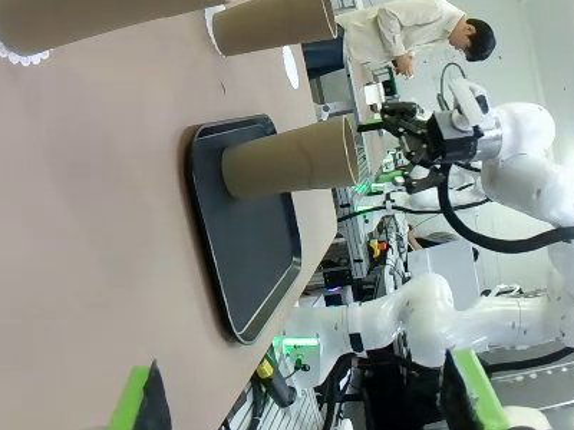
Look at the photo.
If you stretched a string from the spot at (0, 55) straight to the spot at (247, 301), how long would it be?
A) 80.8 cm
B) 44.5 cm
B)
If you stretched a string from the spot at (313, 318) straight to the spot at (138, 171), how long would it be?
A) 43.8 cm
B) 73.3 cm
B)
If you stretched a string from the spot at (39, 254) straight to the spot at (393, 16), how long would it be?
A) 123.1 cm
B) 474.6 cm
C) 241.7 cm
C)
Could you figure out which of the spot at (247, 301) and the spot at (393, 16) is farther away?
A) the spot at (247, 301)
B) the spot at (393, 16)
B)
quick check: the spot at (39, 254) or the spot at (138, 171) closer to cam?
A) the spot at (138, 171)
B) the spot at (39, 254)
B)
